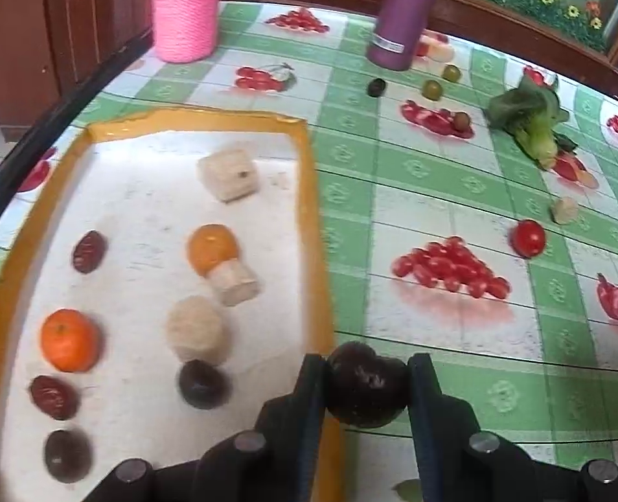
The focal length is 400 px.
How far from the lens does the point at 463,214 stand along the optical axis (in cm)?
31.8

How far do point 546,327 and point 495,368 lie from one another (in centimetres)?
6.5

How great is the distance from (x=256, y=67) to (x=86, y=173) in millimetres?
236

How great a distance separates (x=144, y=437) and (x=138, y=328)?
6.5 cm

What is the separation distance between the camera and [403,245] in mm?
286

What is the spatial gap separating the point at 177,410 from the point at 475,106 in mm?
469

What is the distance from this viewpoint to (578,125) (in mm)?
497

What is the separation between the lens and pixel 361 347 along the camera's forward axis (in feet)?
0.39

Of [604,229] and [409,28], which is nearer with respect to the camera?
[604,229]

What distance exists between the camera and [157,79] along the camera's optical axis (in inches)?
15.22

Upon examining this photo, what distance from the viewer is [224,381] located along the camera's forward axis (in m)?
0.20

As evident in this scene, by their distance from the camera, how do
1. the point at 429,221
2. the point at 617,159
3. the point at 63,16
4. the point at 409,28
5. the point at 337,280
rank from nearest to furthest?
the point at 337,280
the point at 429,221
the point at 409,28
the point at 617,159
the point at 63,16

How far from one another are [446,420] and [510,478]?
2.4cm

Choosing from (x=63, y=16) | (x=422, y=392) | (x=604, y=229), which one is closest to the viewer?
(x=422, y=392)

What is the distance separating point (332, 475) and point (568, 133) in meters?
0.56

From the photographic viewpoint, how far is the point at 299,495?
0.07 metres

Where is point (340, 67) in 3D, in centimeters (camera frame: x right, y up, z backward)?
(3.3, 22.7, -45.3)

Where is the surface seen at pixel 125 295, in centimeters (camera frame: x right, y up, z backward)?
(-11.6, -2.6, -22.9)

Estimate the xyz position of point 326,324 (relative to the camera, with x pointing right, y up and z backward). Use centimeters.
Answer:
(0.8, -3.5, -18.9)

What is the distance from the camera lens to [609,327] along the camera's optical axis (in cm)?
26.6

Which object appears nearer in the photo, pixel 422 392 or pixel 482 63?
pixel 422 392

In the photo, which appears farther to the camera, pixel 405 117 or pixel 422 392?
pixel 405 117

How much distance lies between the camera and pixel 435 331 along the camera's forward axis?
24.5 centimetres
